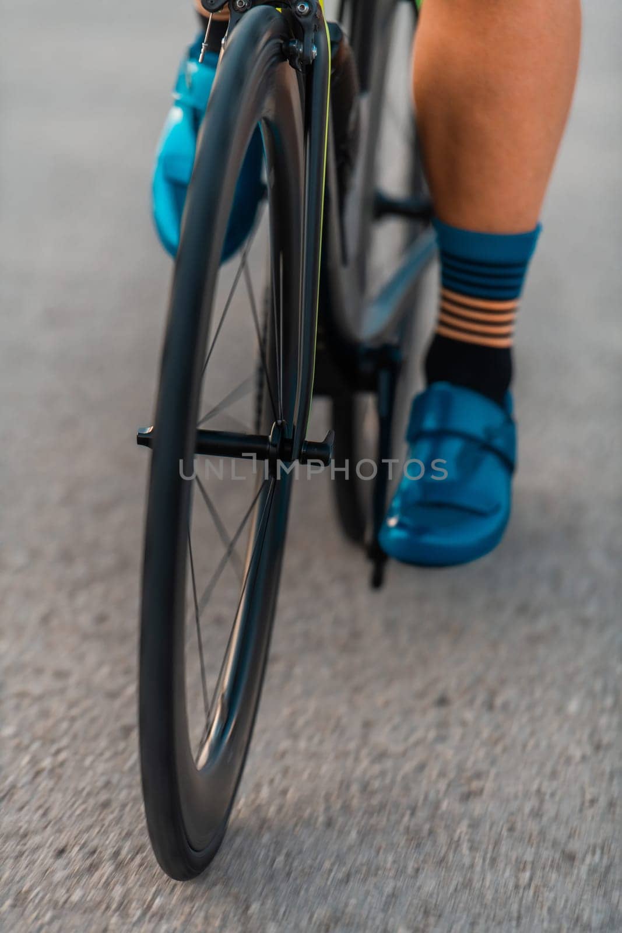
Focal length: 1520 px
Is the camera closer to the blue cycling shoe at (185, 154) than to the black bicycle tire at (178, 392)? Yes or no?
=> no
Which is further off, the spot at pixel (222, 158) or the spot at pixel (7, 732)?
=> The spot at pixel (7, 732) sits farther back.
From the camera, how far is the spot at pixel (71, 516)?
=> Roughly 1.71 metres from the viewpoint.
